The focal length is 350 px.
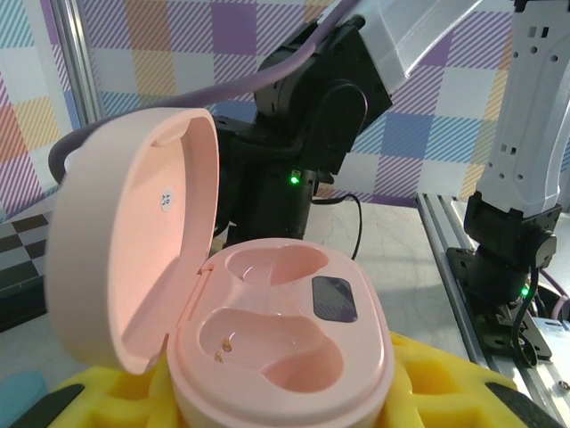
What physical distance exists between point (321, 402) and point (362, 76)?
0.611 ft

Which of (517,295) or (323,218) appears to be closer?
(517,295)

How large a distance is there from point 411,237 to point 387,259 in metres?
0.09

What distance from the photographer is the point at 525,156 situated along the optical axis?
344mm

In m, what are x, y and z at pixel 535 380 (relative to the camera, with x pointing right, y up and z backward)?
(0.261, -0.169, -0.354)

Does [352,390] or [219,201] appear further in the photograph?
[219,201]

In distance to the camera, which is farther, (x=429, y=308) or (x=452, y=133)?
(x=452, y=133)

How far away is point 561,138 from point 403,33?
23.3cm

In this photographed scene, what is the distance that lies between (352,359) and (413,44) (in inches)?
8.08

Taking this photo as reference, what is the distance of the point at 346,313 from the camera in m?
0.08

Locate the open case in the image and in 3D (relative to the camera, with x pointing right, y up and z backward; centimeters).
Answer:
(280, 358), at (0.0, -3.1, -7.6)

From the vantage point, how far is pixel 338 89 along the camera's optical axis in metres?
0.19

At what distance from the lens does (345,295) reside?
88 mm

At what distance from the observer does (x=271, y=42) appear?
2.171 feet

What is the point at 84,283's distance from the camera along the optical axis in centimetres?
5.8

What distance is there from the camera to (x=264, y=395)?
0.06 metres

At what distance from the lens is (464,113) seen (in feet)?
2.15

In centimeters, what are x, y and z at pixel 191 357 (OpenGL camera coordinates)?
(-1.8, -2.8, -6.9)
